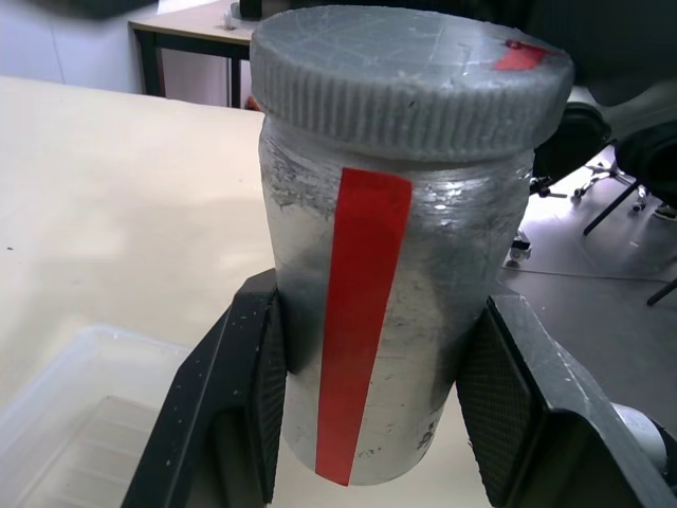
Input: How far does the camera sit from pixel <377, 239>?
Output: 6.1 centimetres.
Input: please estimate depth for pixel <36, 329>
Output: 26.2 centimetres.
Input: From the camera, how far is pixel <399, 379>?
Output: 7.7 centimetres.
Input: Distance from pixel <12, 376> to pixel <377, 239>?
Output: 26.4 centimetres.
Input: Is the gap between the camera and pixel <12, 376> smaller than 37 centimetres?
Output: Yes.
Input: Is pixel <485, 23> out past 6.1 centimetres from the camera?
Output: Yes.
